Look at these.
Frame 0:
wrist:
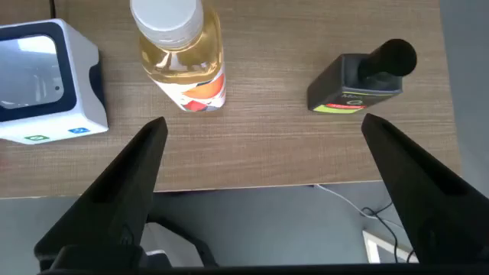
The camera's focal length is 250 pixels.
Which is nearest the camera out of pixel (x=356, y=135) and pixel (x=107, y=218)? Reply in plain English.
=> Pretty sure it's pixel (x=107, y=218).
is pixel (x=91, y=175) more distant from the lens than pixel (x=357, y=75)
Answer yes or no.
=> yes
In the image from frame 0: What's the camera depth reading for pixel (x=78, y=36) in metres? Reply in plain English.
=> Depth: 0.297 meters.
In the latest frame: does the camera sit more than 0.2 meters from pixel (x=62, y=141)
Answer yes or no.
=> yes
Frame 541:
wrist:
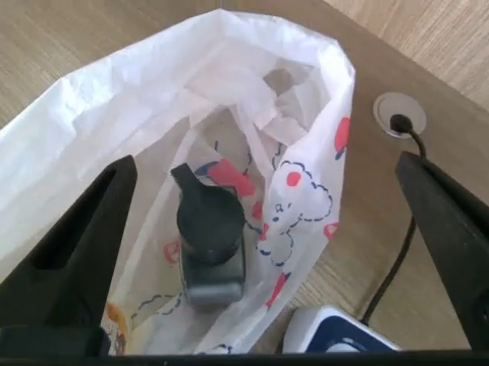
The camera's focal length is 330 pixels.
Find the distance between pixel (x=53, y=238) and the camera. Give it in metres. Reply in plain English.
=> Maybe 0.082 meters.
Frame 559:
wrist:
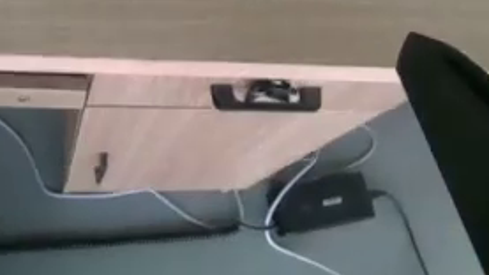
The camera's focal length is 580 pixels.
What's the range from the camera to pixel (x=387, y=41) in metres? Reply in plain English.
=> About 0.450 meters from the camera.
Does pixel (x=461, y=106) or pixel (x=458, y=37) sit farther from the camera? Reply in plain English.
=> The more distant is pixel (x=458, y=37).
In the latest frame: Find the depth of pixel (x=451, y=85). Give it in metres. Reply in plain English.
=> Pixel (x=451, y=85) sits about 0.114 meters away.
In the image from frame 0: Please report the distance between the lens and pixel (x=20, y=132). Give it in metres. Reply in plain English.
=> The camera is 0.278 meters from pixel (x=20, y=132).
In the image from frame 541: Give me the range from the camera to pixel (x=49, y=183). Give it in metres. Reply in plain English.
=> About 0.221 meters.
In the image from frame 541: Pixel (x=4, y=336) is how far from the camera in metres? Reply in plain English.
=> Somewhere near 0.059 meters.
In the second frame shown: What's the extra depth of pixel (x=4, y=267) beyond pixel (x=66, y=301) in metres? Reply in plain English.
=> Pixel (x=4, y=267) is farther by 0.136 meters.
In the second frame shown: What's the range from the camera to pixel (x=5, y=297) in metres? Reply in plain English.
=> Approximately 0.068 meters.
